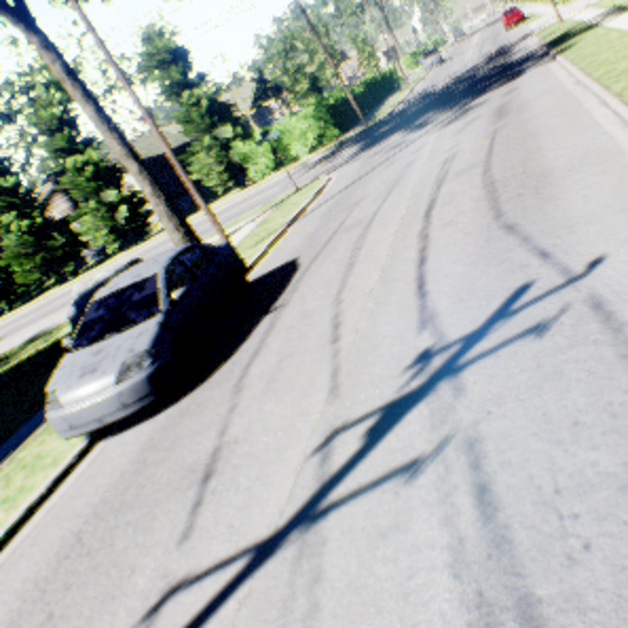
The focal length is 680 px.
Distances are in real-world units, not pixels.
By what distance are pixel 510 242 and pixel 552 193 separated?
1388mm

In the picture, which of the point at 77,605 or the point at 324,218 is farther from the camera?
the point at 324,218

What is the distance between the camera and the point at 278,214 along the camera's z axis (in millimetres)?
22094

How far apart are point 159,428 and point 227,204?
95.0 ft

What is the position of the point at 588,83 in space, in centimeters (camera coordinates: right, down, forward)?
(620, -521, 1394)

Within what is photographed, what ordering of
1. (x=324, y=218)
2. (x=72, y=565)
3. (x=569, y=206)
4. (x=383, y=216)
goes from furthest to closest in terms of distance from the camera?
(x=324, y=218) > (x=383, y=216) > (x=569, y=206) > (x=72, y=565)

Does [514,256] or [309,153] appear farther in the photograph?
[309,153]

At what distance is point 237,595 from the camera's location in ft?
17.2

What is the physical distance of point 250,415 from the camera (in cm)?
816

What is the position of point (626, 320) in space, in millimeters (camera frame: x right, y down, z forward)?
(2542, 54, 5193)

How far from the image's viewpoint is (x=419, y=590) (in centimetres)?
412

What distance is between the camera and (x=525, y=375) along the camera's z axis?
5.40 m

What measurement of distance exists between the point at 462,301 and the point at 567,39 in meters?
21.0

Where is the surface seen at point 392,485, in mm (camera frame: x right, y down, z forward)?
(620, 1230, 5214)

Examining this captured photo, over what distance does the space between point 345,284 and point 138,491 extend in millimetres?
4243

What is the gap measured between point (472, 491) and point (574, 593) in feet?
3.90

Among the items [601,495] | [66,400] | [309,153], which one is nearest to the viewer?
[601,495]

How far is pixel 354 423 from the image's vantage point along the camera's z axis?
21.2ft

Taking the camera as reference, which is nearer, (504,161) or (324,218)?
(504,161)

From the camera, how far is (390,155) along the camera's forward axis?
21497 millimetres

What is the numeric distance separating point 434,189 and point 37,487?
8.27 m

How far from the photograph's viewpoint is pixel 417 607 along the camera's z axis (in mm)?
4015

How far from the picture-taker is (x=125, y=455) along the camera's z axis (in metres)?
9.48
